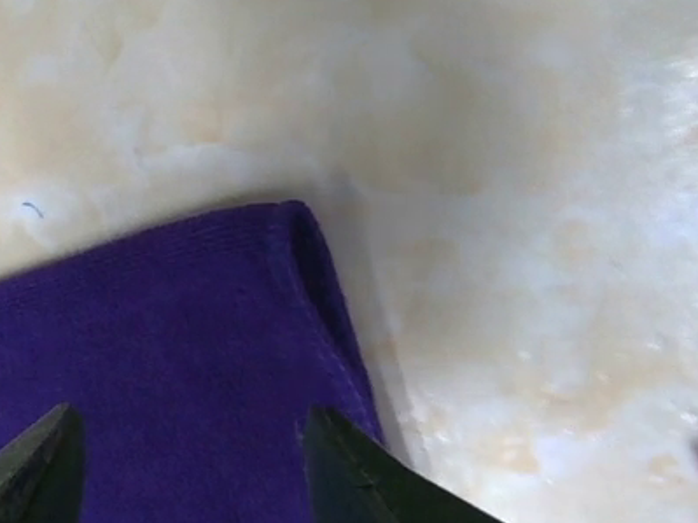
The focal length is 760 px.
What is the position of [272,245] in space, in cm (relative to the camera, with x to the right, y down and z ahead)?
(-1.8, -0.3, 17.1)

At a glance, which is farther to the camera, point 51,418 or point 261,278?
point 261,278

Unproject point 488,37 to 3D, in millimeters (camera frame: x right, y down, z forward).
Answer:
(26, -43, 155)

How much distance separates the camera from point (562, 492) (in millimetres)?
173

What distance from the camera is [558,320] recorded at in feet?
0.540

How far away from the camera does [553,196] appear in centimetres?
15.9

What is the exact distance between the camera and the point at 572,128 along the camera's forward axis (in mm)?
156

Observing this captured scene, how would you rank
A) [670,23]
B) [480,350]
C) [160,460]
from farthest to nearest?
[160,460], [480,350], [670,23]

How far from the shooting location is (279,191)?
0.559ft

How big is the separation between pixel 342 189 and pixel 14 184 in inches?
3.34

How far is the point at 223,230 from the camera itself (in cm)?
17.4

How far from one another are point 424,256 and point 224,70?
0.059 metres

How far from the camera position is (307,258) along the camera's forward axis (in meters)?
0.171

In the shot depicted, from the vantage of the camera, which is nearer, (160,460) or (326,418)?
(326,418)

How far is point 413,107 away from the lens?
0.527 ft

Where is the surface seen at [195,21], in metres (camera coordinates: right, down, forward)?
(-0.034, -0.052, 0.165)

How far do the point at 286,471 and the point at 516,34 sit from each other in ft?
0.364

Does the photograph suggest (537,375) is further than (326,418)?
Yes

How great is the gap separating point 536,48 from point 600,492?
0.308 feet

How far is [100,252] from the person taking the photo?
183 millimetres

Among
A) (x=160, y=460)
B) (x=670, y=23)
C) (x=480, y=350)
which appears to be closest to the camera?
(x=670, y=23)

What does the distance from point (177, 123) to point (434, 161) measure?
0.058 metres

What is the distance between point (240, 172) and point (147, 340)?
5.0 cm
